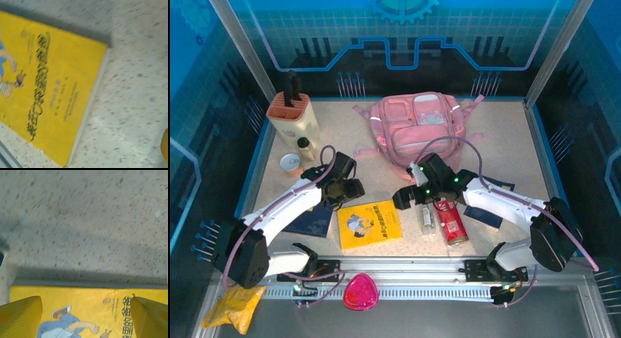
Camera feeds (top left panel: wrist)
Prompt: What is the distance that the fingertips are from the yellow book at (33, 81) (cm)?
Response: 14.1 centimeters

